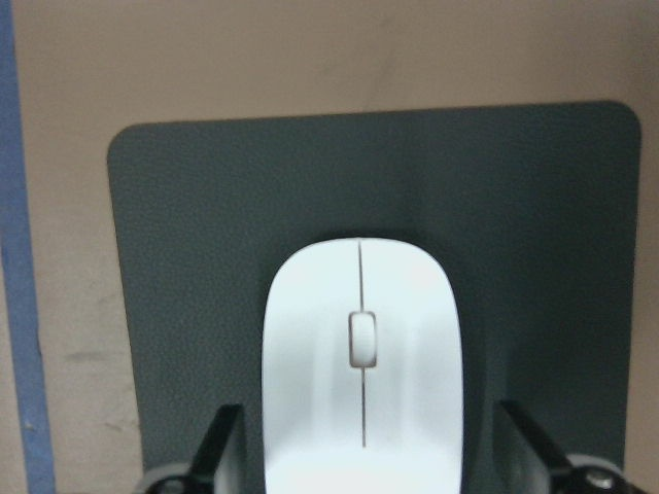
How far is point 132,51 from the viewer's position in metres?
0.14

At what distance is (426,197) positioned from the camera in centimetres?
15.0

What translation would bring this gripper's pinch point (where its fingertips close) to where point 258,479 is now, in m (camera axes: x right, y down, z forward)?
(-0.037, 0.022, 0.005)

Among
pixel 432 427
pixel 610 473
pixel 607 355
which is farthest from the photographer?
pixel 607 355

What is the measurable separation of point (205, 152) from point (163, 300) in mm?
49

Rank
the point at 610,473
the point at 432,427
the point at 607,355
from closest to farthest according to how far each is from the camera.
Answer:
the point at 610,473, the point at 432,427, the point at 607,355

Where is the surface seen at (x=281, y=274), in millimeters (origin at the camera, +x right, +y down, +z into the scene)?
(-14, 8, 137)

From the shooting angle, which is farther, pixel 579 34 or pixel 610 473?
pixel 579 34

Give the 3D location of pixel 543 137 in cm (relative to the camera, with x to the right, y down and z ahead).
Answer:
(6.5, -3.4, 14.8)

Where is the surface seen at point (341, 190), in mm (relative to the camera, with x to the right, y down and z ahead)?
(3, -18, 150)

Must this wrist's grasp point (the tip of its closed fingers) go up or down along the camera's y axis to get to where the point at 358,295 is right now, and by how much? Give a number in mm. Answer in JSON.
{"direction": "up", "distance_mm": 44}

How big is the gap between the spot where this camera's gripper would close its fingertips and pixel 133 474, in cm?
8.3

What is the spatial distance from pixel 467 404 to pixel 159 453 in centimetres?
10.6

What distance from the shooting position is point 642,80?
0.15 meters

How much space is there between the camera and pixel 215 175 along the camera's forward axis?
0.491ft

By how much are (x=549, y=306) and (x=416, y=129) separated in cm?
7.2

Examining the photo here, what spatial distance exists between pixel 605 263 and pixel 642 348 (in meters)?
0.03

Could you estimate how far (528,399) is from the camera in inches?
6.30

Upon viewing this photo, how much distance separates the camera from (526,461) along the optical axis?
12.3cm

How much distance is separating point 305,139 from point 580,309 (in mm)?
104

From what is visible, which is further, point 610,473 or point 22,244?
point 22,244

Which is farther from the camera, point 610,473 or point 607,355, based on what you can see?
point 607,355

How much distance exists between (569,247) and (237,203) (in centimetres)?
10.7

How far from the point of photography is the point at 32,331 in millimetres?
158

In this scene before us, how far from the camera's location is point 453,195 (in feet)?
0.49

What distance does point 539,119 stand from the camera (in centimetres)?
14.7

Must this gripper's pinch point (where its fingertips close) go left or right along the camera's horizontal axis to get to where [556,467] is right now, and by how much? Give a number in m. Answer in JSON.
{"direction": "right", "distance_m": 0.041}
